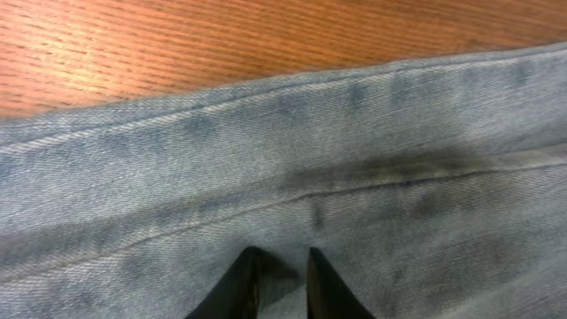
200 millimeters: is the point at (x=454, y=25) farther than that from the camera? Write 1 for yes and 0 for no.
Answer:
0
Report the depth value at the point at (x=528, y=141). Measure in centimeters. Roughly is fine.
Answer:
Roughly 11 centimeters.
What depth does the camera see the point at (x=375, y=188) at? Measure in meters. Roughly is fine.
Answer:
Roughly 0.10 meters.
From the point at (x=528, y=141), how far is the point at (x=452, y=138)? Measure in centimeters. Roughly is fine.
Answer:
Roughly 4 centimeters.
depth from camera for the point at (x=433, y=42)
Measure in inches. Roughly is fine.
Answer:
Roughly 4 inches.
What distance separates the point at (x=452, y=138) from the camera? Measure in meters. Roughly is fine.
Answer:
Roughly 0.11 meters.
